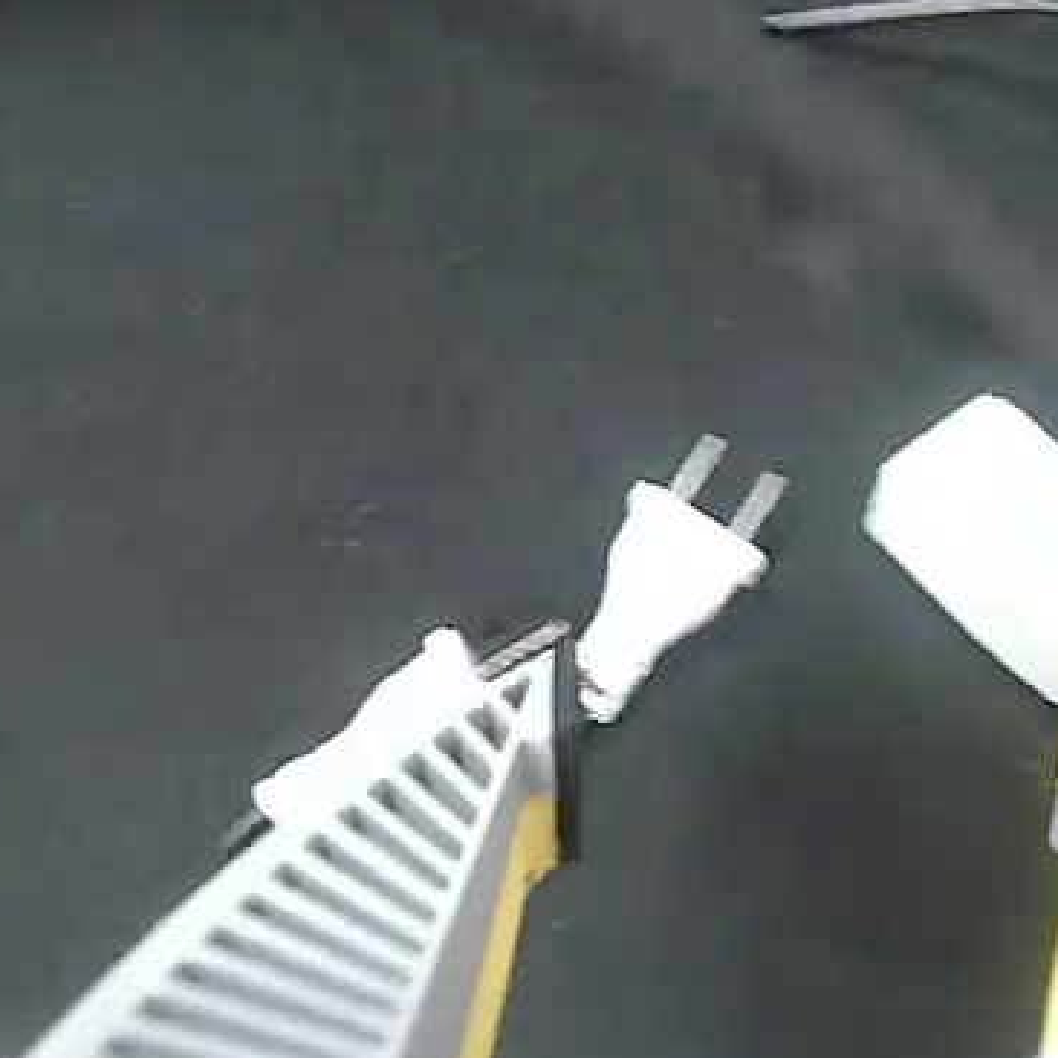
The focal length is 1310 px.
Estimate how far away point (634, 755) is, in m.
0.22
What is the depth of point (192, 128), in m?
0.26
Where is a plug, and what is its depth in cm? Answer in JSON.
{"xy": [677, 565], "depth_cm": 22.4}
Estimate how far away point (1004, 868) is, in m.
0.22
